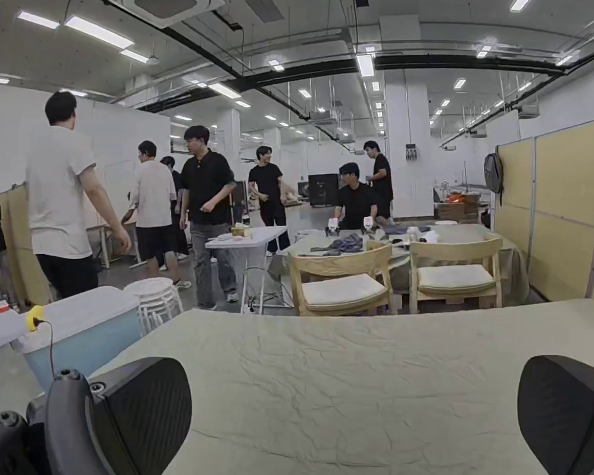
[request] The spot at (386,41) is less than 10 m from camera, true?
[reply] yes
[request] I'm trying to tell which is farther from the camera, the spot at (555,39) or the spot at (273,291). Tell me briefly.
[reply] That's the spot at (555,39).
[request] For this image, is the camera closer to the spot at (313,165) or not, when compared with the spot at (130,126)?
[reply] no
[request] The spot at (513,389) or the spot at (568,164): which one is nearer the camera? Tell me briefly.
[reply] The closer one is the spot at (513,389).
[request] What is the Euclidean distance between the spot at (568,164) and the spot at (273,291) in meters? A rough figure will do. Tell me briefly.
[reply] Around 2.5 m, point to point.
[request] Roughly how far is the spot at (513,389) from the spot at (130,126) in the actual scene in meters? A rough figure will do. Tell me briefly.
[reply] I'd say 7.0 m.
